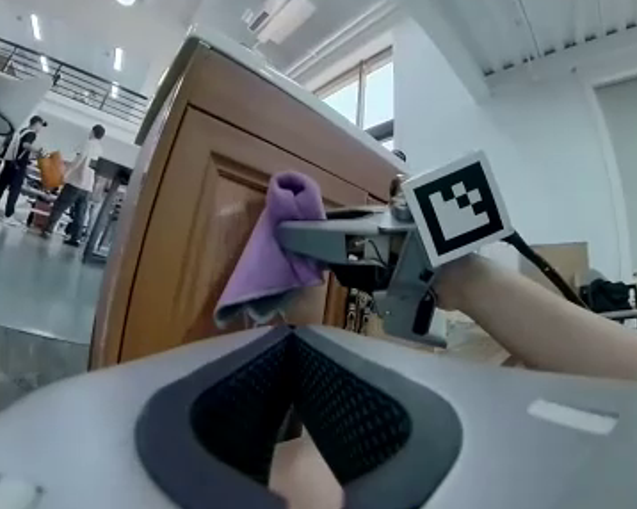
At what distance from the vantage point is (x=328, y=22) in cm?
365.4

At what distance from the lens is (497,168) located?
8.124 ft

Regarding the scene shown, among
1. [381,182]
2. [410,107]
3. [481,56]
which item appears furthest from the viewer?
[410,107]

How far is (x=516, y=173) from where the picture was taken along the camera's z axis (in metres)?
2.339

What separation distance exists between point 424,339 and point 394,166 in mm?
322

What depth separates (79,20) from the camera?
266.2 centimetres

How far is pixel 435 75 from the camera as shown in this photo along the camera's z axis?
295.6 centimetres

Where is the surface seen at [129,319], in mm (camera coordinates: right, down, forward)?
(-145, 57, 184)

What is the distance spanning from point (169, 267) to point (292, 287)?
0.370 ft

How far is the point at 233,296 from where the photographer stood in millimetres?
235

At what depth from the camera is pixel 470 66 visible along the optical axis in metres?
2.094

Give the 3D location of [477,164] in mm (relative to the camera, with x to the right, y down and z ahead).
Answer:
(110, -56, 164)

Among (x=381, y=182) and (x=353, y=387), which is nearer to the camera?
(x=353, y=387)

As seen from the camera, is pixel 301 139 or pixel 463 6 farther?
pixel 463 6

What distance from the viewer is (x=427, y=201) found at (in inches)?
6.86

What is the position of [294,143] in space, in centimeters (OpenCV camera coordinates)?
(-2.7, -12.9, 29.1)

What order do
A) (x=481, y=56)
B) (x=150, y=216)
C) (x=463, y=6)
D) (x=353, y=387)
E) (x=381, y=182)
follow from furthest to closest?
(x=481, y=56) → (x=463, y=6) → (x=381, y=182) → (x=150, y=216) → (x=353, y=387)

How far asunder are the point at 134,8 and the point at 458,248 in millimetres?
6772

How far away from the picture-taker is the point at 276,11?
11.553 feet

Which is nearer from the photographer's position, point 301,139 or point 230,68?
point 230,68

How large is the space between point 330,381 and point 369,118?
487.4 centimetres

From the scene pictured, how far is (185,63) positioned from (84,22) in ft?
21.188

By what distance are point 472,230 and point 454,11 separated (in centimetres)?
291.6
